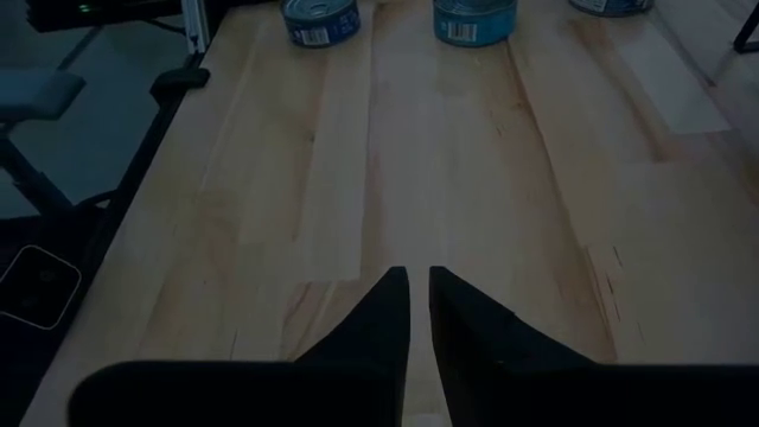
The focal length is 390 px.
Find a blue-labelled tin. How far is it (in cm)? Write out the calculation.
Location: (323, 21)
Edge pixels: (286, 23), (359, 23)
Apparent size = 359 - 286 = 73 px
True size ~ 8.0 cm
Depth = focal length * true size / apparent size = 390 * 8.0 / 73 = 42.7 cm
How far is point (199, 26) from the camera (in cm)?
44.7
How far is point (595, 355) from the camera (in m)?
0.202
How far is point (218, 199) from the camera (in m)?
0.304
